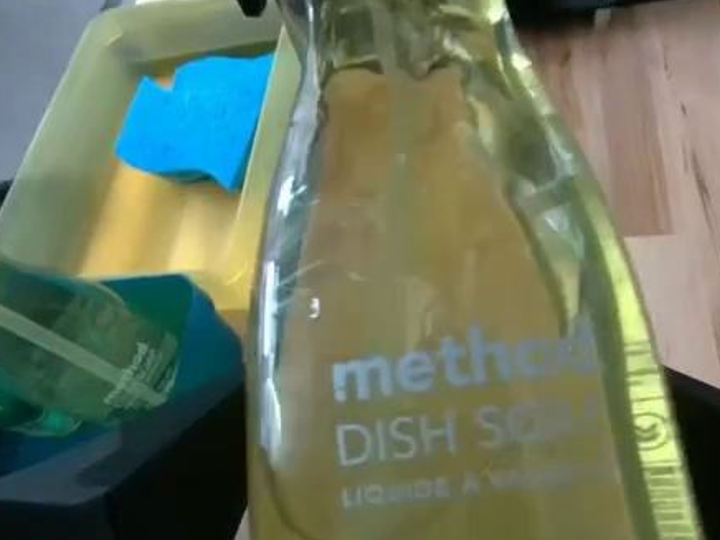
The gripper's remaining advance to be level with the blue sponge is 30.8 cm.
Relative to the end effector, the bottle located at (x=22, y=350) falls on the left.
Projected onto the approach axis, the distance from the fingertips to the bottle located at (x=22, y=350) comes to 11.3 cm.
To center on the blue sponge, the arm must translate left.
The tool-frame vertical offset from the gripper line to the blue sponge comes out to 4.1 cm up.
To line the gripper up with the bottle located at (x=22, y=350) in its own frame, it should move 18.3 cm left and 4.6 cm down.
